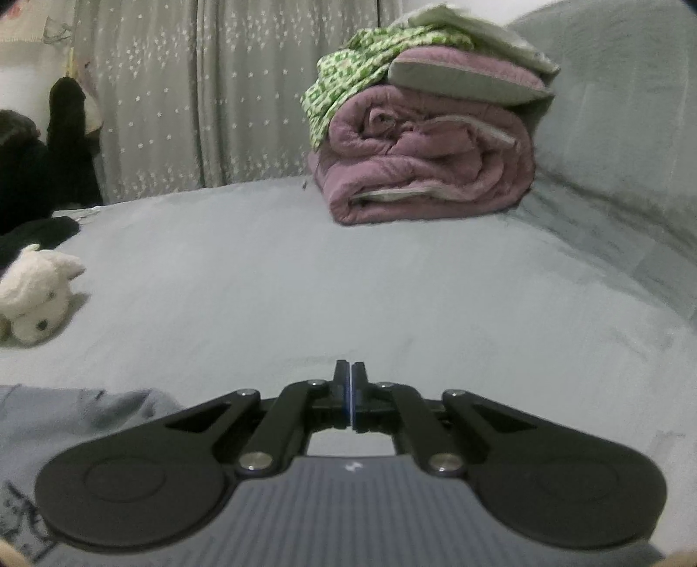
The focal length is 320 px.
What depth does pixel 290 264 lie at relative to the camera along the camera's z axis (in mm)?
483

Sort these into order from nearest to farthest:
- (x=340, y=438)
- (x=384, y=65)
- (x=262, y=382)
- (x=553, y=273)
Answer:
(x=340, y=438), (x=262, y=382), (x=553, y=273), (x=384, y=65)

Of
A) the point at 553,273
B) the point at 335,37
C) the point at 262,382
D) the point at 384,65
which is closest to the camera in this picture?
the point at 262,382

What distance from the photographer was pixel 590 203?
1.630 feet

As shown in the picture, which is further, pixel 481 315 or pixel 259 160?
pixel 259 160

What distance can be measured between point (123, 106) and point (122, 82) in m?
0.186

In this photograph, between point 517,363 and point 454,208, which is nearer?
point 517,363

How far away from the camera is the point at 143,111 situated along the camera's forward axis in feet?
5.052

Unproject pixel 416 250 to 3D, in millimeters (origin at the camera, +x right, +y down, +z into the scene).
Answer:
(105, -60, 516)

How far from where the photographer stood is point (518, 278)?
415mm

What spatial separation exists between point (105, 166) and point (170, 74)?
78.1 centimetres

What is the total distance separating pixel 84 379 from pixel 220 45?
2.090 m

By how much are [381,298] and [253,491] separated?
34.3cm

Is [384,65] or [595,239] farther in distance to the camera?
[384,65]

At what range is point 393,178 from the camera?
2.057 feet

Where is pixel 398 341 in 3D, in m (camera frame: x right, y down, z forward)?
(0.046, 0.053, 0.312)

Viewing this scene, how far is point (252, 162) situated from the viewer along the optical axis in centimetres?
190.6

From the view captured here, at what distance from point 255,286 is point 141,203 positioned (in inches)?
36.21

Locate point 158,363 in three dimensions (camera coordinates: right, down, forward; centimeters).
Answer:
(-19.7, 7.7, 28.0)

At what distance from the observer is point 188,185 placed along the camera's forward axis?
1852 millimetres

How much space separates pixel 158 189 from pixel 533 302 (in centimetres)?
221.4

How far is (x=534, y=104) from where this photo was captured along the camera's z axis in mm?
613

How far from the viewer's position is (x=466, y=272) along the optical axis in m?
0.439
